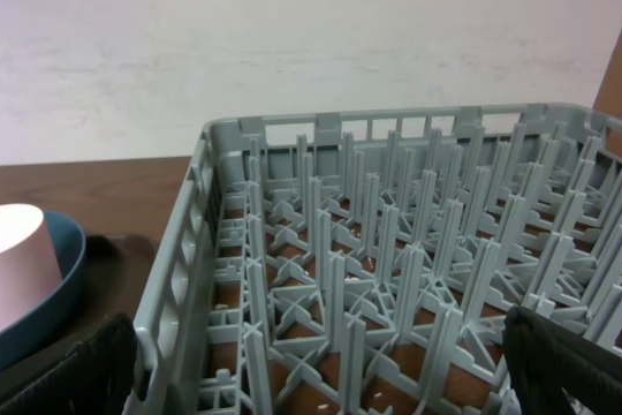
### How far must the fingertips go to be at the pink cup at pixel (4, 272)? Reply in plain English.
Distance from the fingertips to the pink cup at pixel (4, 272): 26.3 centimetres.

